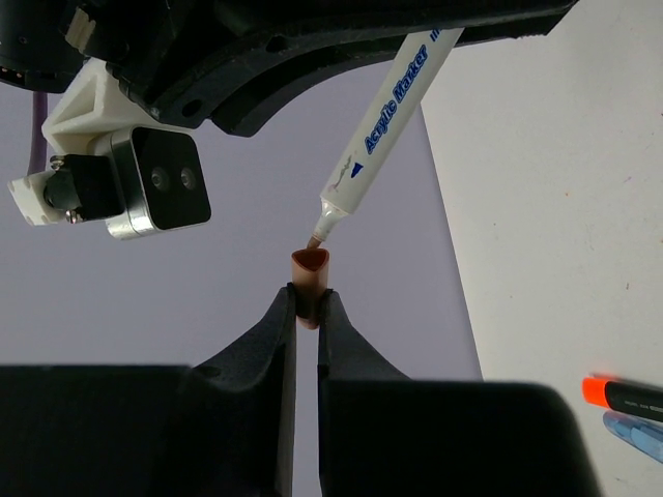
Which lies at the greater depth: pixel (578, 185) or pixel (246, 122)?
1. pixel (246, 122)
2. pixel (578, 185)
2. pixel (578, 185)

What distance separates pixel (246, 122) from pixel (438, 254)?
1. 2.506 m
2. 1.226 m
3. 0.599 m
3. 0.599 m

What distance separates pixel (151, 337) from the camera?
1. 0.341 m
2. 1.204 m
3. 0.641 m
3. 0.641 m

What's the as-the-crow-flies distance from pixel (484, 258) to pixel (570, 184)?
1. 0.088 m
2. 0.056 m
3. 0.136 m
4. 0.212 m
4. 0.212 m

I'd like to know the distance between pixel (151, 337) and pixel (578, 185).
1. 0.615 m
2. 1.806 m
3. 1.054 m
1. 0.615 m

